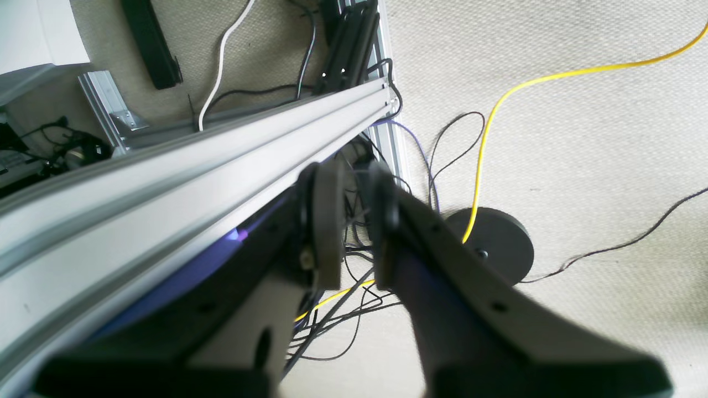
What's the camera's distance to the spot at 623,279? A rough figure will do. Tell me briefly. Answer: The depth of the spot at 623,279 is 638 millimetres.
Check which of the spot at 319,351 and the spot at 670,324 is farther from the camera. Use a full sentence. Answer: Of the spot at 319,351 and the spot at 670,324, the more distant from the viewpoint is the spot at 319,351.
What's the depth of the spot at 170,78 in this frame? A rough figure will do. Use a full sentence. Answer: The camera is separated from the spot at 170,78 by 756 millimetres.
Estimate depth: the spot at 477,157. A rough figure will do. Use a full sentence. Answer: The image puts the spot at 477,157 at a depth of 627 millimetres.
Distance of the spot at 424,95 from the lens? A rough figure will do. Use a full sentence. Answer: Along the camera's viewing axis, the spot at 424,95 is 608 millimetres out.
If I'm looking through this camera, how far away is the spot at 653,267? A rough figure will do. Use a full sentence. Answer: Looking through the camera, the spot at 653,267 is about 608 millimetres away.
